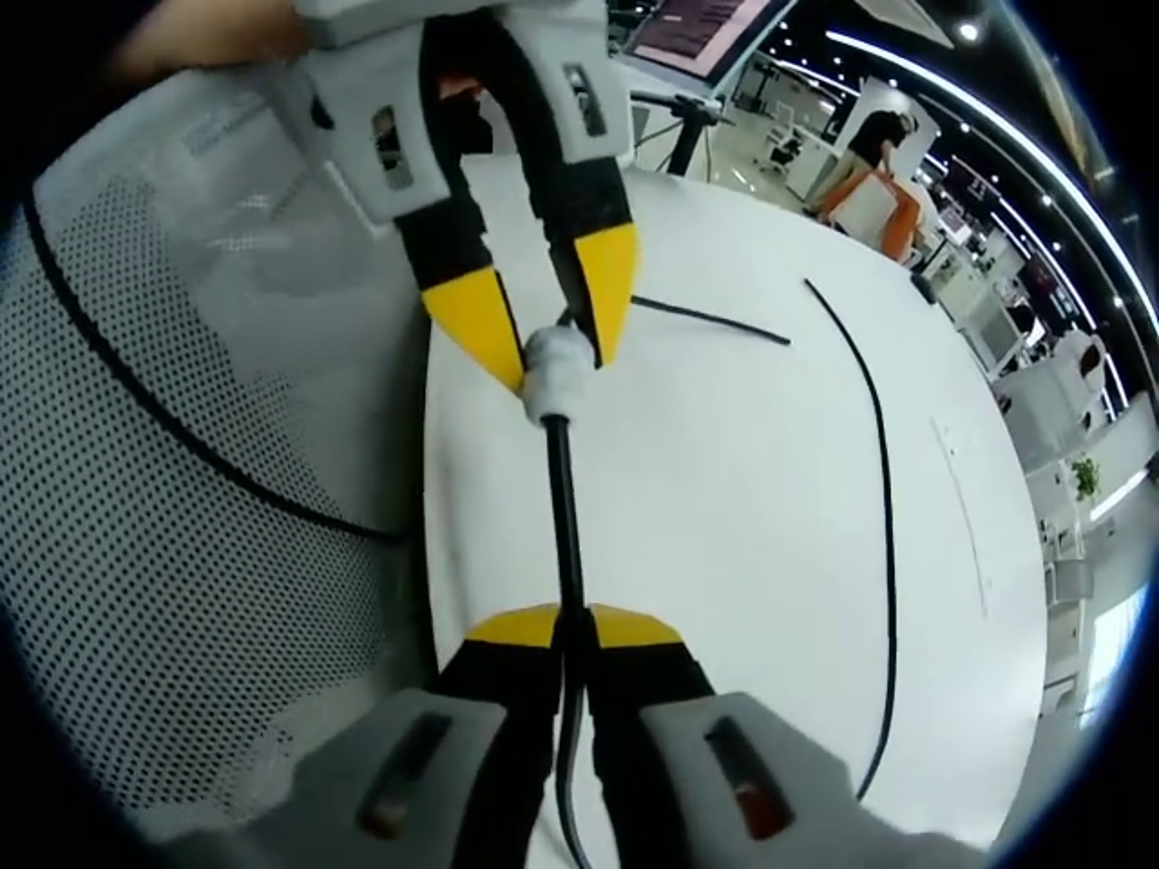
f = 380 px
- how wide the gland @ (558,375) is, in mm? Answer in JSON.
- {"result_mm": 20}
